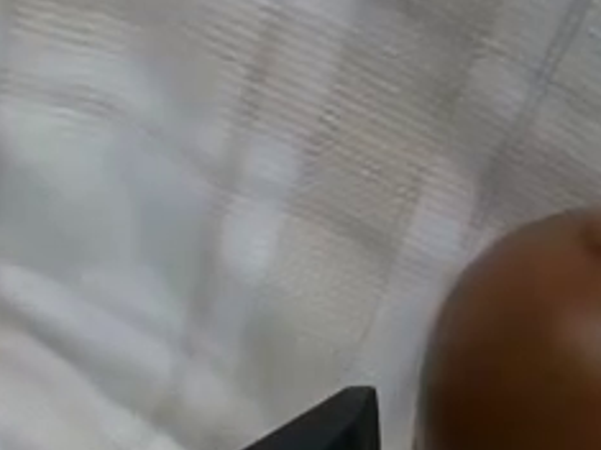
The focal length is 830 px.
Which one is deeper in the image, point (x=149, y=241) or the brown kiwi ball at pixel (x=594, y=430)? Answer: Comparing point (x=149, y=241) and the brown kiwi ball at pixel (x=594, y=430), the more distant object is point (x=149, y=241).
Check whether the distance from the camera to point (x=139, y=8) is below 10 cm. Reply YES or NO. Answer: NO
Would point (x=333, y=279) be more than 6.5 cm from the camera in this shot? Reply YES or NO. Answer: YES
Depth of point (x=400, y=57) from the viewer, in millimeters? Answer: In this image, the depth of point (x=400, y=57) is roughly 126 mm.
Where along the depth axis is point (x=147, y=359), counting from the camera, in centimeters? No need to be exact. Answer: The estimated depth of point (x=147, y=359) from the camera is 16 cm.
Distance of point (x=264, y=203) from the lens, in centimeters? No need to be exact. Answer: The depth of point (x=264, y=203) is 14 cm.
